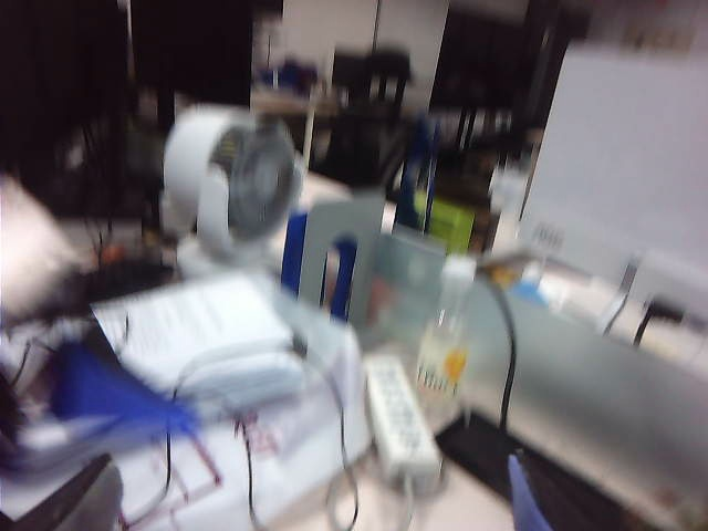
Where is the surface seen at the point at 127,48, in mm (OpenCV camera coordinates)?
(-477, -443, 1037)

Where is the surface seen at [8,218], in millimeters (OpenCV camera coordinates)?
(-131, -17, 187)

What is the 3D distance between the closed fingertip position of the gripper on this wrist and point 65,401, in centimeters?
22.2

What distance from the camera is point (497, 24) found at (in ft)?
15.127

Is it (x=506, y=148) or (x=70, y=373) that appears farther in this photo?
(x=506, y=148)

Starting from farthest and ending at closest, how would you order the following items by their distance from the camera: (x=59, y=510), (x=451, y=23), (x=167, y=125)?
(x=451, y=23), (x=167, y=125), (x=59, y=510)

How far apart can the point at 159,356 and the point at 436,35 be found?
17.690 ft

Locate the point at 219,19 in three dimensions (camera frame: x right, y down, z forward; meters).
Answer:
(-0.330, -0.573, 1.184)

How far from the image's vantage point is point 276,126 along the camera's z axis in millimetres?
859

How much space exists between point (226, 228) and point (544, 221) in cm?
53.5

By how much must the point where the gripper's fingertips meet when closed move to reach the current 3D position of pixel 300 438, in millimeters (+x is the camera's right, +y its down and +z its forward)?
(-57, 155, 459)

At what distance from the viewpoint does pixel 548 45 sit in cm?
541.5

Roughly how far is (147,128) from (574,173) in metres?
1.108

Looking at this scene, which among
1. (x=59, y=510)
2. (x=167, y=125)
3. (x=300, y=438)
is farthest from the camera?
(x=167, y=125)

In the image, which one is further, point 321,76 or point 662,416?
point 321,76

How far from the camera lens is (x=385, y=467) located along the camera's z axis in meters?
0.544

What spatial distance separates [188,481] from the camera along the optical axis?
49.1 centimetres

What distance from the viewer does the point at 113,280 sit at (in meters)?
0.812

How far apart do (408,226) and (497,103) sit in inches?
177.49

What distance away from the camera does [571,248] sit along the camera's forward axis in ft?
2.689

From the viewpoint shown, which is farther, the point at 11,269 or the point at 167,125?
the point at 167,125

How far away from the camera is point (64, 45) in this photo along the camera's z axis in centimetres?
84.1

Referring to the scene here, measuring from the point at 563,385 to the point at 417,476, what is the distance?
0.236 metres

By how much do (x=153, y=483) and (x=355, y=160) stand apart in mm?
2203

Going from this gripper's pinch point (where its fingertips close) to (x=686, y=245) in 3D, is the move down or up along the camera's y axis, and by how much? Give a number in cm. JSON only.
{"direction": "up", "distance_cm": 6.2}

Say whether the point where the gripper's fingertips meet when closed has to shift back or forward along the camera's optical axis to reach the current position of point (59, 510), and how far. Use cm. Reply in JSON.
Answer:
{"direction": "back", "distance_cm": 1.8}

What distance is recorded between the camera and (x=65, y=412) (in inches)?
10.33
